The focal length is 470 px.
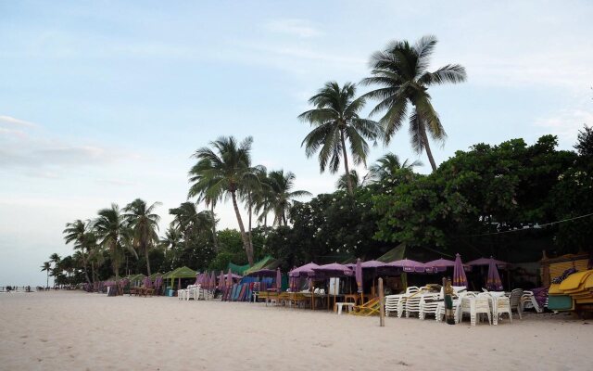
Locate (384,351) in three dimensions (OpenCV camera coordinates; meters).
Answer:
(1.44, 2.70, 7.68)

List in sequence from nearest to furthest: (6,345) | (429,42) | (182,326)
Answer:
(6,345), (182,326), (429,42)

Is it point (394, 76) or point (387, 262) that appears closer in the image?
point (387, 262)

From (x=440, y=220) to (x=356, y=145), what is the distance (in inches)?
408

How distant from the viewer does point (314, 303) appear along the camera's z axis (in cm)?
2097

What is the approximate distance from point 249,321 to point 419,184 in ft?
30.6

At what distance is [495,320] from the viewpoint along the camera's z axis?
12.6 meters

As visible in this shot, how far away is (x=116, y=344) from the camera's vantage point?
314 inches

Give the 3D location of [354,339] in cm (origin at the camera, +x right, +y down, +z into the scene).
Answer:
(114, 303, 930)

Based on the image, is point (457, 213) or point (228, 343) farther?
point (457, 213)

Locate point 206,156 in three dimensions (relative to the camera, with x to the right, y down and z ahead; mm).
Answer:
(-6619, -2139, 34500)

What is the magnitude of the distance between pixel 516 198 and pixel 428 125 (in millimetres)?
6675

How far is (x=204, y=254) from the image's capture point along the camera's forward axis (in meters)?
50.5

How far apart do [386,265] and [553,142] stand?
8.35m

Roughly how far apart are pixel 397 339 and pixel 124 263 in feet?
220

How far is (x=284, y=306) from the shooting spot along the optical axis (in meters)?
22.8

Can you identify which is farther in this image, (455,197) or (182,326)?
(455,197)

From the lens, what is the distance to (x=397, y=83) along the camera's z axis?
24.8 metres

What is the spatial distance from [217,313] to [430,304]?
7408mm

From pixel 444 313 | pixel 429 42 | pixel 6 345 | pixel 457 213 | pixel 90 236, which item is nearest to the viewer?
pixel 6 345

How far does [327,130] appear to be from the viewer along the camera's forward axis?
29.5 metres

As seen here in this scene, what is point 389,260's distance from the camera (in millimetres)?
19391

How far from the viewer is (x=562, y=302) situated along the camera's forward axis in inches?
514
